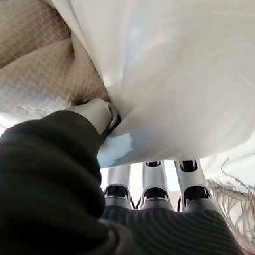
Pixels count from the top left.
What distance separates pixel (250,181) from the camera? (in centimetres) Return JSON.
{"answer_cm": 75.1}
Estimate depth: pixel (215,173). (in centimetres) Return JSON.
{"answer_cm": 96.7}
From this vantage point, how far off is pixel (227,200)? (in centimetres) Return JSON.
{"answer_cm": 103.0}
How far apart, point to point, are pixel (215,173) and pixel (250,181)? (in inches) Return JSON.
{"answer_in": 8.6}
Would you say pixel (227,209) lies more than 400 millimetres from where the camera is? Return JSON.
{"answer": true}
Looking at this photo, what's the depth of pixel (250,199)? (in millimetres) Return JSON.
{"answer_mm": 875}
